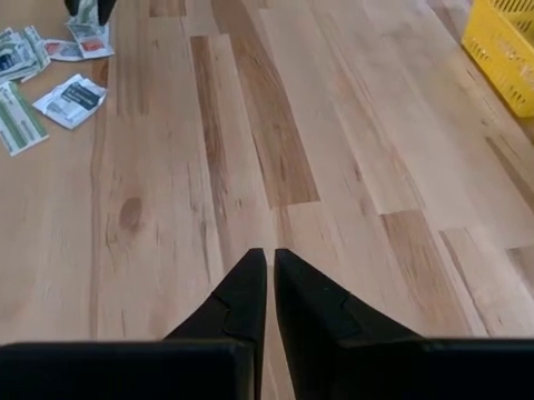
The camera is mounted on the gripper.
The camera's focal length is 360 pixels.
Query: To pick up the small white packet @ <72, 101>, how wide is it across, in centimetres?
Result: 5.4 cm
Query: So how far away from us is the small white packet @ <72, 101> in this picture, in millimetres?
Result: 338 mm
